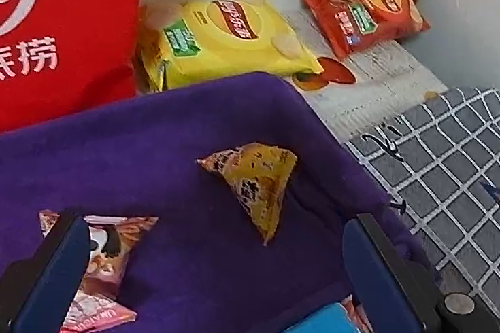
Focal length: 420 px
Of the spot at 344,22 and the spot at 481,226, the spot at 344,22 is higher.
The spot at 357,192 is 0.034 metres above the tabletop.
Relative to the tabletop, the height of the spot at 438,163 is 0.000 metres.
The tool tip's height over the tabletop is 0.153 metres.
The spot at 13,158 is 0.020 metres above the tabletop.
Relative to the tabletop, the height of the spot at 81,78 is 0.062 metres.
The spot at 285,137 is 0.016 metres above the tabletop.
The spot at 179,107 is 0.026 metres above the tabletop.
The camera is 0.266 metres above the tabletop.
